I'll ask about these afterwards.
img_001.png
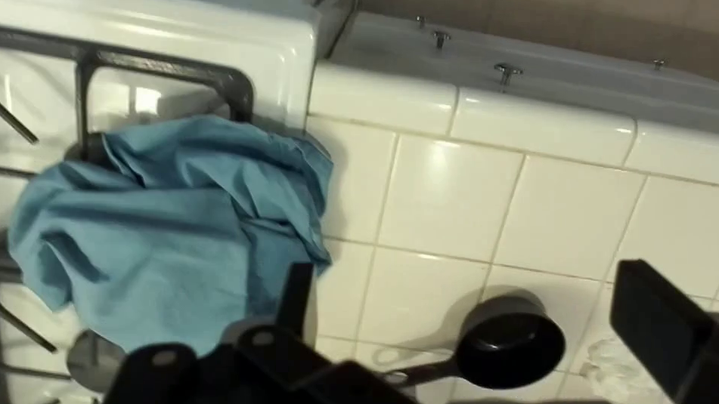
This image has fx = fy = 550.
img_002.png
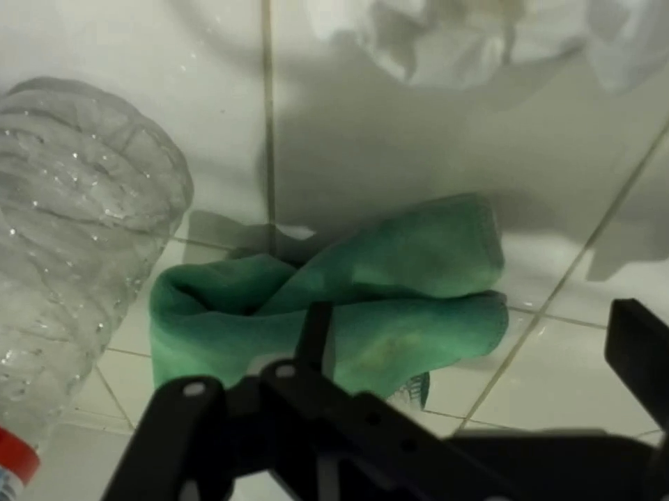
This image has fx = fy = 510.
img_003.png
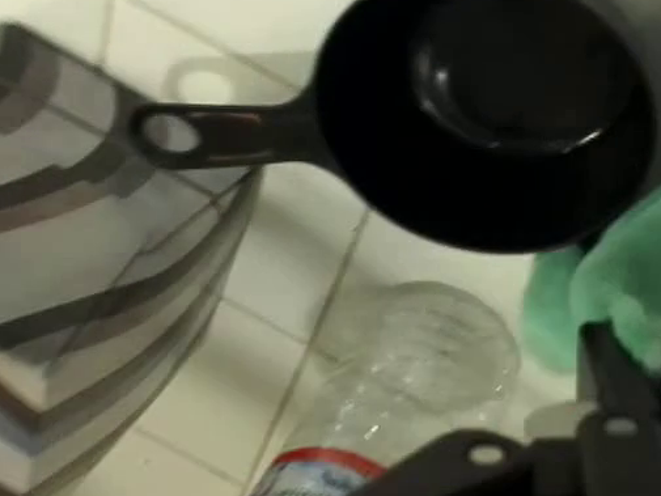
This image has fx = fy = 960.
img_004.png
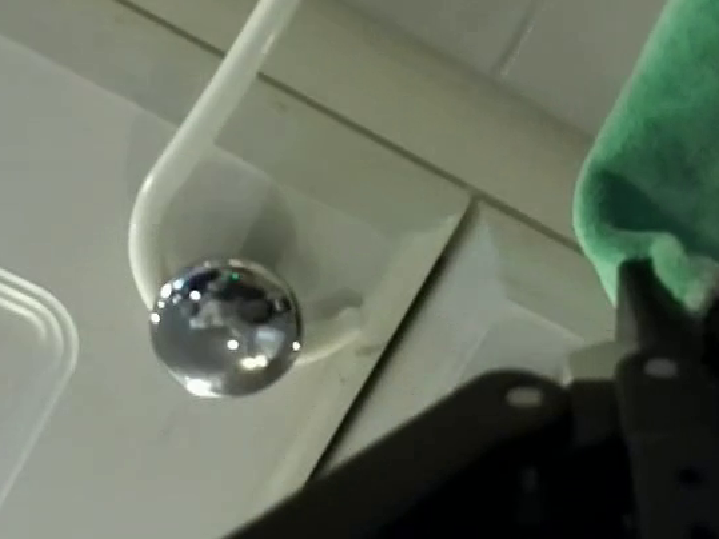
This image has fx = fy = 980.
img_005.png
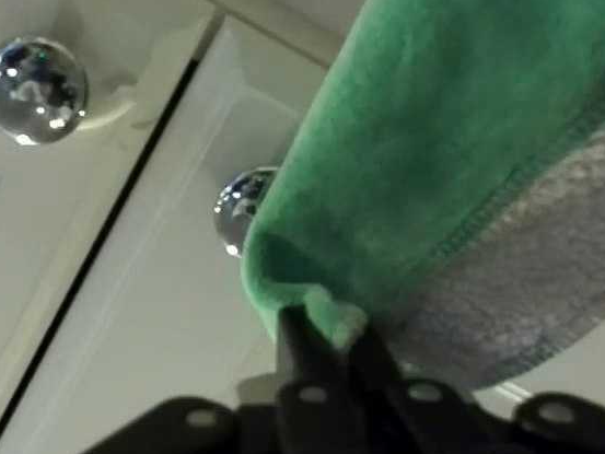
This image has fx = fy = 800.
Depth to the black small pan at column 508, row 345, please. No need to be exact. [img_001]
55 centimeters
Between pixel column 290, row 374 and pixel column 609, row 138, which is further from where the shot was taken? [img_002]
pixel column 609, row 138
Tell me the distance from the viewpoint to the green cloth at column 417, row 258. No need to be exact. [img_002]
16 centimeters
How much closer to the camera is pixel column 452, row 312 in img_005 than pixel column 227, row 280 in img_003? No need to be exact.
24 centimeters
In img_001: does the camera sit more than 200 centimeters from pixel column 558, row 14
no
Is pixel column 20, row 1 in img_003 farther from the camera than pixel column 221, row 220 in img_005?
yes
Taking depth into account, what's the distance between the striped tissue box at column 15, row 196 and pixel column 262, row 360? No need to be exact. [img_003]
15 centimeters
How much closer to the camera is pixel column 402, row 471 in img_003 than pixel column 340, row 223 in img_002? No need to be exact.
7 centimeters
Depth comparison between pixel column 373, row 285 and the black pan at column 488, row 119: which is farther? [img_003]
pixel column 373, row 285
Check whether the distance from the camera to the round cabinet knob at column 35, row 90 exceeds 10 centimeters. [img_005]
yes
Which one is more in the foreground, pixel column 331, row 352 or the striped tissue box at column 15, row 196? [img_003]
the striped tissue box at column 15, row 196
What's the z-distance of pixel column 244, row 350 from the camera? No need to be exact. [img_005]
28 centimeters
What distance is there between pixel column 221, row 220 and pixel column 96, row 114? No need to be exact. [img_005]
5 centimeters
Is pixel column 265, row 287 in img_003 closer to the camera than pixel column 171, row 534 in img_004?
no
